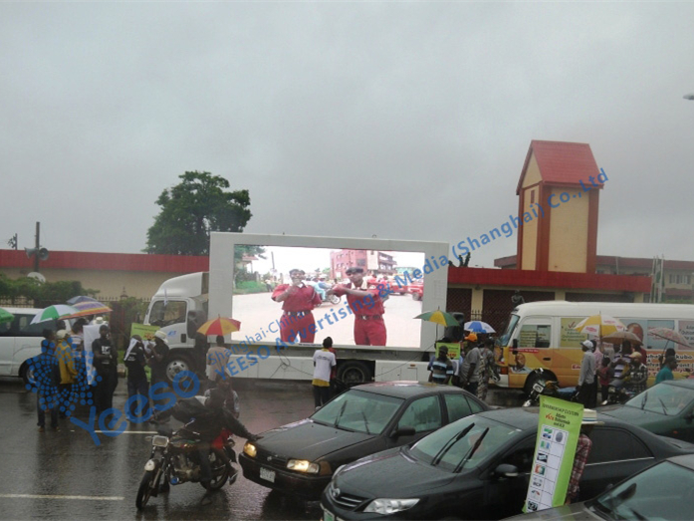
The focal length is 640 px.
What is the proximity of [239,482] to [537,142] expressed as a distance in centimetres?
2809

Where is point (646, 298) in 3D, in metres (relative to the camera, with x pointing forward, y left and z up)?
(31.38, -14.64, -1.85)

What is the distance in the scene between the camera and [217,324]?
14125 millimetres

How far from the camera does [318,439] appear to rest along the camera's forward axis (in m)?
7.52

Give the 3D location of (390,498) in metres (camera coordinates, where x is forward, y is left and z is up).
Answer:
(5.59, -0.38, -2.07)

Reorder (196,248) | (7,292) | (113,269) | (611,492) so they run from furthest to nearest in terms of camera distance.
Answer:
(196,248) > (113,269) > (7,292) > (611,492)

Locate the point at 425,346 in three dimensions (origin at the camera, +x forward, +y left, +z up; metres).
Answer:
(15.60, -1.91, -2.08)

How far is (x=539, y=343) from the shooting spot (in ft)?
54.0

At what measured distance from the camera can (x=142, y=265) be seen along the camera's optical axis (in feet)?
87.6

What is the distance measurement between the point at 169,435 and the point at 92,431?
4.38m

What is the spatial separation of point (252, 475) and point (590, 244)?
87.7ft

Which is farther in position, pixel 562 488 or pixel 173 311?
pixel 173 311

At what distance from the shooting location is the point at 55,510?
695 cm

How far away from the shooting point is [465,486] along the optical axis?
570 cm

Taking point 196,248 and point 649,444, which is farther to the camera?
point 196,248

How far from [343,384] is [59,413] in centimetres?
622

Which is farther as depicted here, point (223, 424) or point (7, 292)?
point (7, 292)

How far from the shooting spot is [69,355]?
11.7 meters

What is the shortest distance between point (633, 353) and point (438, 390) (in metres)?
7.46

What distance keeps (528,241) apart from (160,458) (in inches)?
1113

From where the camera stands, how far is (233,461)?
26.1ft

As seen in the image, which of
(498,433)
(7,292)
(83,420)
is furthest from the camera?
(7,292)

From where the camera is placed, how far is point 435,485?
568 centimetres
